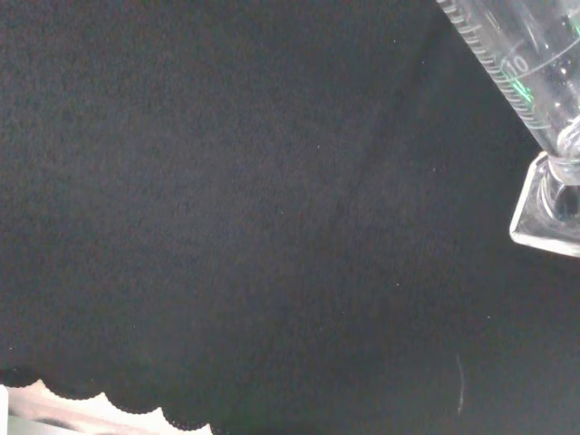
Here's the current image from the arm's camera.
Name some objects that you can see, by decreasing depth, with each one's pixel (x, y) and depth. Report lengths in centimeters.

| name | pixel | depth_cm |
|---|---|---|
| white scalloped-edge object | [97, 415] | 34.7 |
| white scalloped-edge object | [4, 394] | 32.6 |

